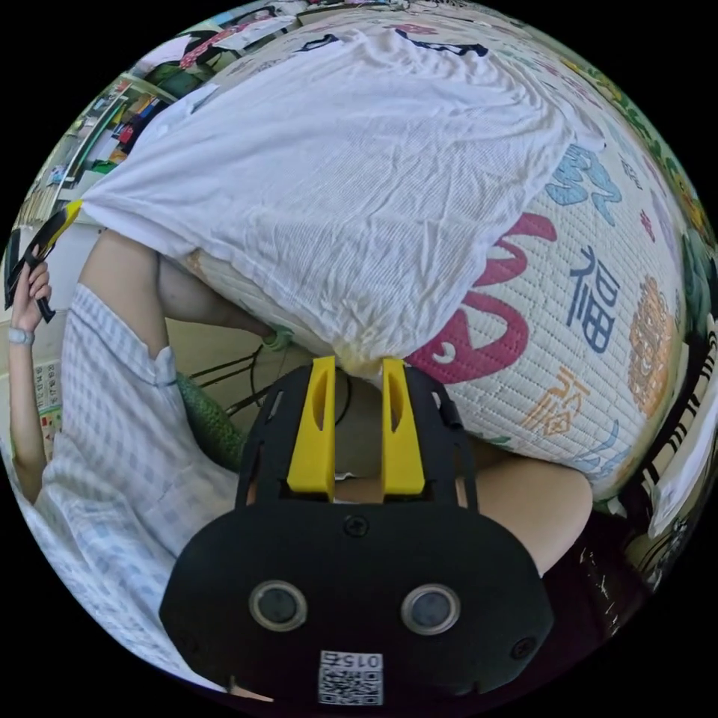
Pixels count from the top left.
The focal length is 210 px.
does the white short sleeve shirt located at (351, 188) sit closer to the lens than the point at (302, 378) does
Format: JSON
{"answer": false}
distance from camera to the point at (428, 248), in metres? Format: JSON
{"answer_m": 0.128}
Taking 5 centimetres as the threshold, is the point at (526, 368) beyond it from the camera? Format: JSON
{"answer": true}
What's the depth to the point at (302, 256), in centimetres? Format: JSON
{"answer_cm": 14.8}
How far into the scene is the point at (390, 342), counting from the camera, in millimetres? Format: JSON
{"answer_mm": 145}
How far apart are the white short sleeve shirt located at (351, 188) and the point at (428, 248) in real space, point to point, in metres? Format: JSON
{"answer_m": 0.077}
